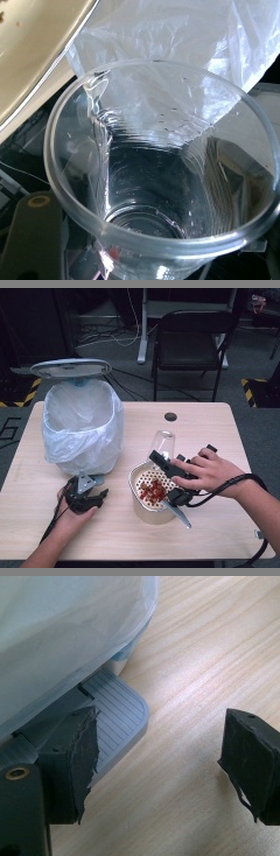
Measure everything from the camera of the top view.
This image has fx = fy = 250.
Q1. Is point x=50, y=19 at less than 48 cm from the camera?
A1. yes

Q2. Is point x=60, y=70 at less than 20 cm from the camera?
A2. no

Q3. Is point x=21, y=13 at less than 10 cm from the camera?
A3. no

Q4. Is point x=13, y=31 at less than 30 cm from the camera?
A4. yes

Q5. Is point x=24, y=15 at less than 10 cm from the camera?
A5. no

